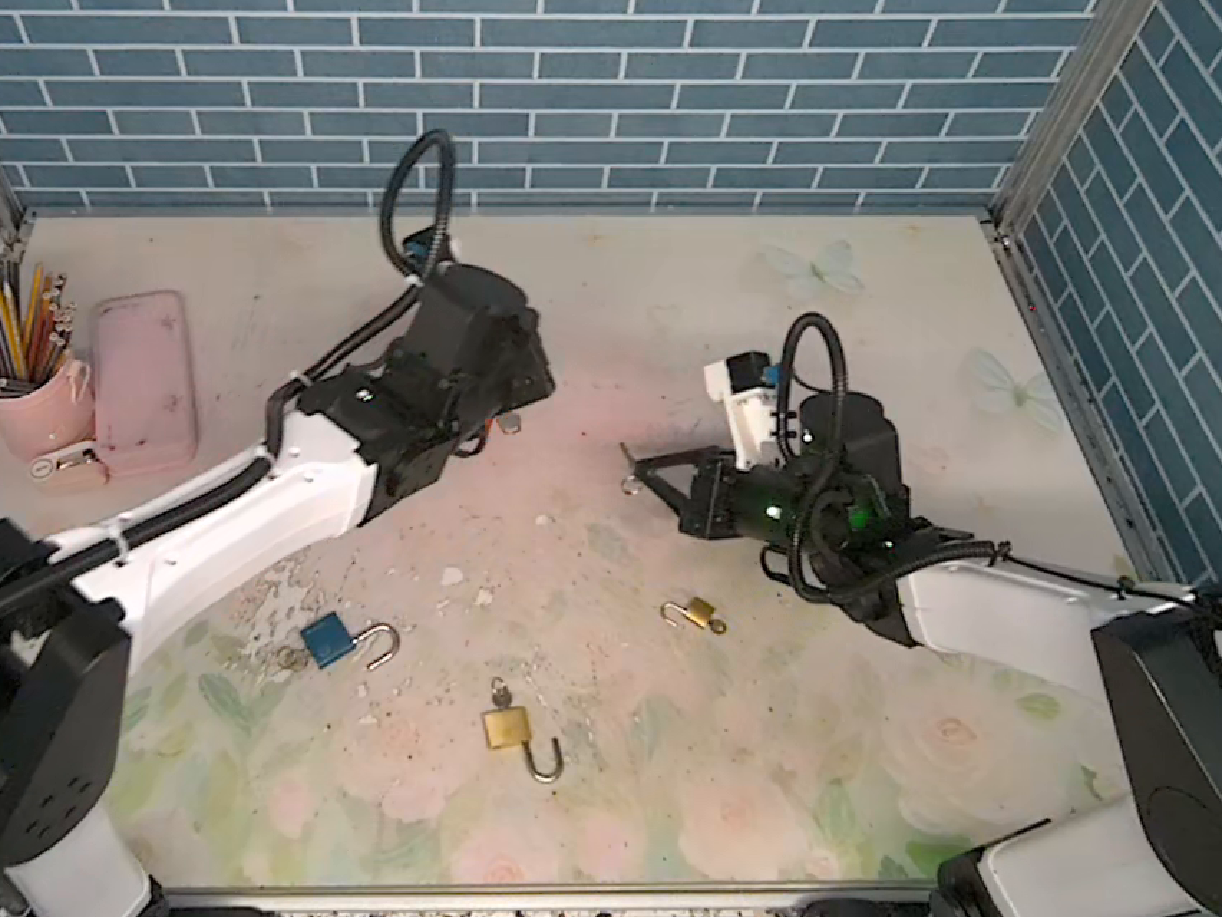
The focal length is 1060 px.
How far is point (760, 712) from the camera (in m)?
0.878
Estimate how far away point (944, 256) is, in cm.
121.7
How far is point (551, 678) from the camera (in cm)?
89.3
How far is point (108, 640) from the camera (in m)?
0.443
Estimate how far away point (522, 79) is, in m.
1.122
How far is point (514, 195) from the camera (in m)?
1.267
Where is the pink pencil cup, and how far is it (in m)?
(55, 415), 0.985 m
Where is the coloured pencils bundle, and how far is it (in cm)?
(17, 332), 97.1 cm
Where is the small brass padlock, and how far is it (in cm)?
(696, 610), 92.6 cm
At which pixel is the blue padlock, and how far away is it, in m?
(327, 640), 0.894 m
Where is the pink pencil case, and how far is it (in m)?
(139, 339), 1.100 m
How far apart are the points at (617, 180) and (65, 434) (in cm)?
66.5
